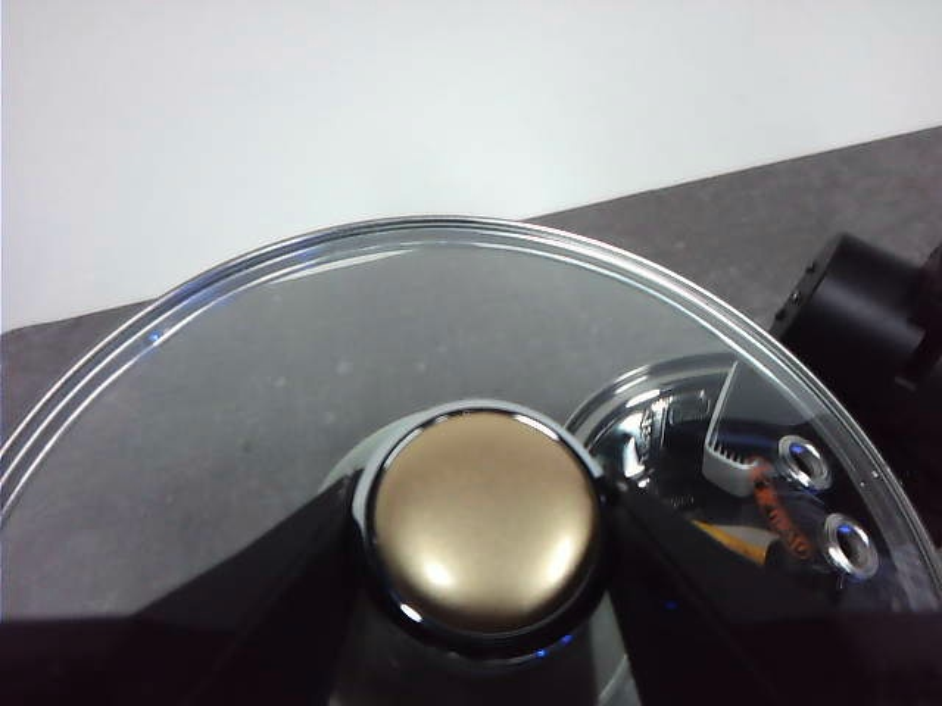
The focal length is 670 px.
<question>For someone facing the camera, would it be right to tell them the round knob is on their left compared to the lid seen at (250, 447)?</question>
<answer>yes</answer>
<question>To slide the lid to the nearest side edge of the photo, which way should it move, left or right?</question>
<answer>left</answer>
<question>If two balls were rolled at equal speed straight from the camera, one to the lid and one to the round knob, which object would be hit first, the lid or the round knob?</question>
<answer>the round knob</answer>
